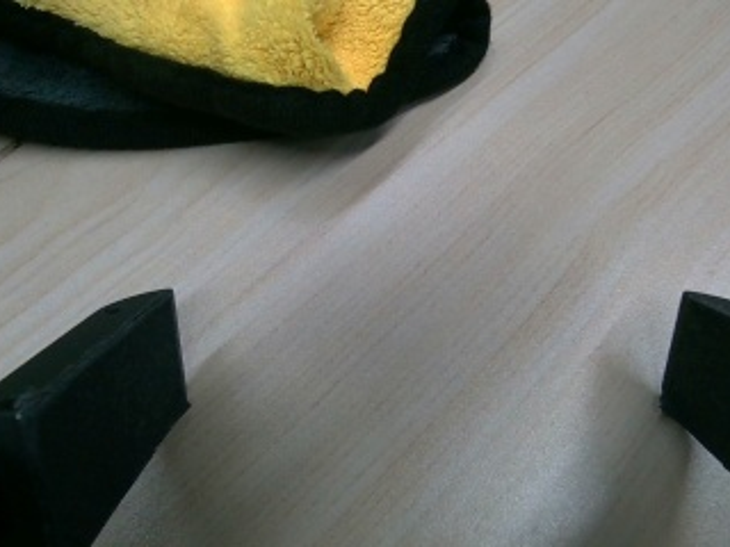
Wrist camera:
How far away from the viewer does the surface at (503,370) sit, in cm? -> 10.0 centimetres.
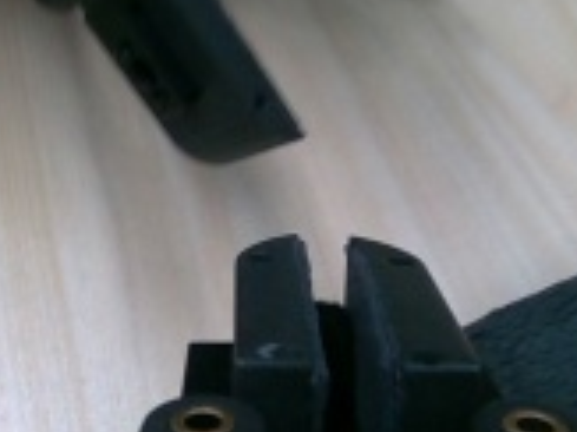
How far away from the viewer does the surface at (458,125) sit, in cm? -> 20.1 centimetres.
